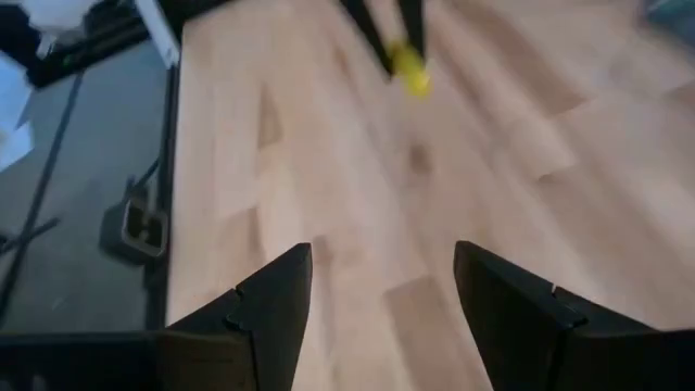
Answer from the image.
Move the jaws to point at the yellow marker located at (408,65): how far each way in centimetres?

right by 1.2 cm, up by 5.5 cm

Quick one: depth of the yellow marker located at (408,65) in centimetres?

14.5 cm

